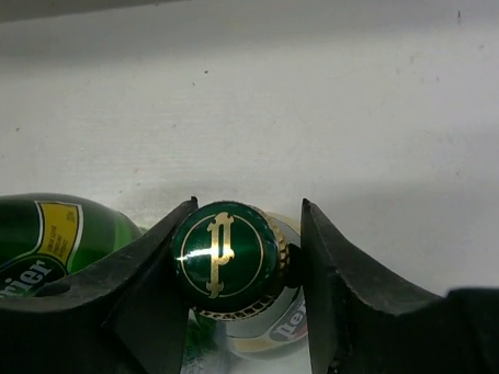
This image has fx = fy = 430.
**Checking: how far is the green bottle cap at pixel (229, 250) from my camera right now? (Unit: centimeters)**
10.9 cm

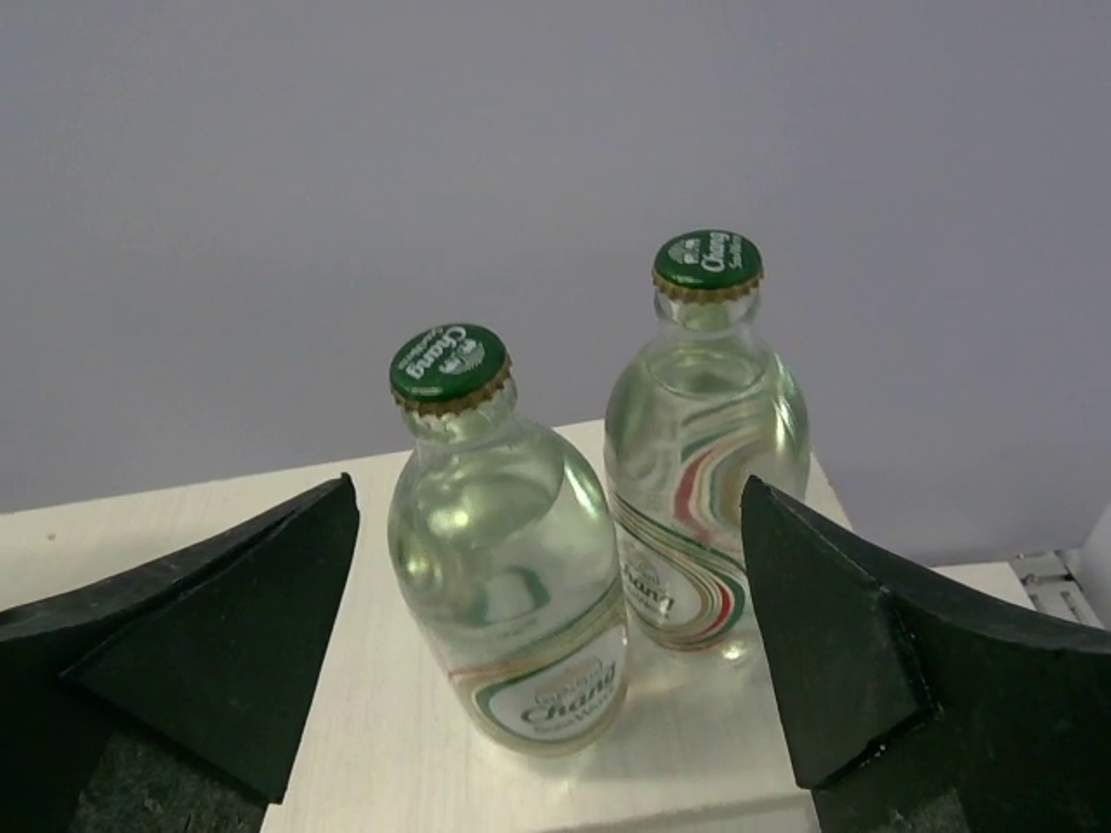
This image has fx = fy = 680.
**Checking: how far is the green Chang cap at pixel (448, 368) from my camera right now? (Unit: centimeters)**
14.4 cm

